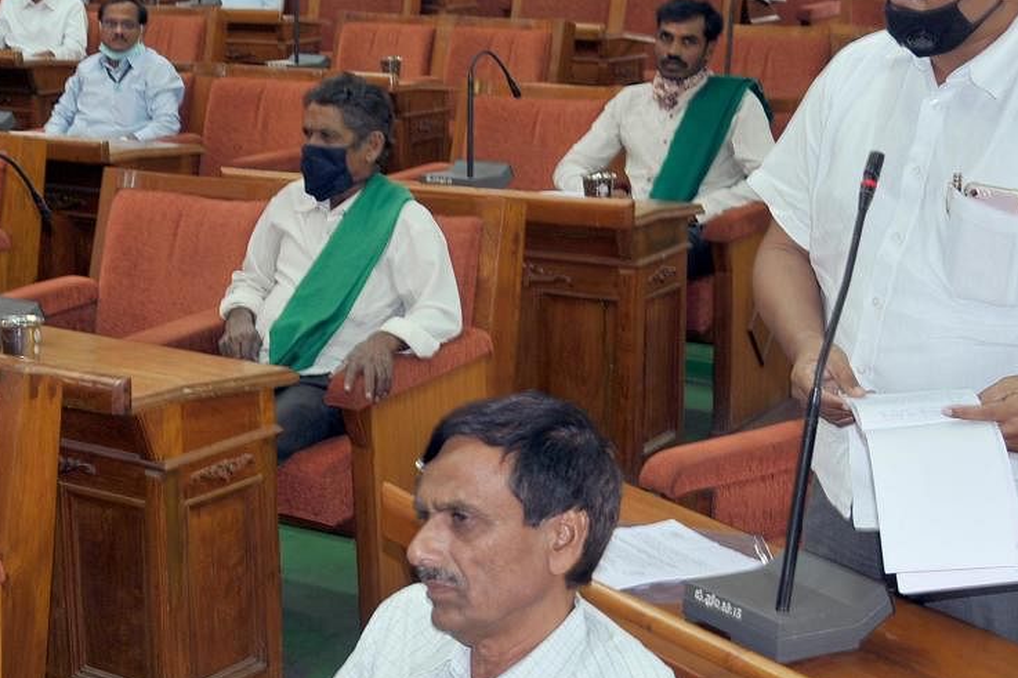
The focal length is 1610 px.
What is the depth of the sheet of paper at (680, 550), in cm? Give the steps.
Edges: (594, 582), (761, 554)
Real size parallel to the image plane ≈ 19.0 cm
Size in the image = √((761 - 594)² + (582 - 554)²) = 169 px
Depth = focal length × real size / size in the image = 1610 × 19.0 / 169 = 181.0 cm
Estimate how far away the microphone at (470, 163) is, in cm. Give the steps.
Edges: (492, 50), (438, 185)
Real size parallel to the image plane ≈ 38.3 cm
Size in the image = √((492 - 438)² + (185 - 50)²) = 145 px
Depth = focal length × real size / size in the image = 1610 × 38.3 / 145 = 425.3 cm
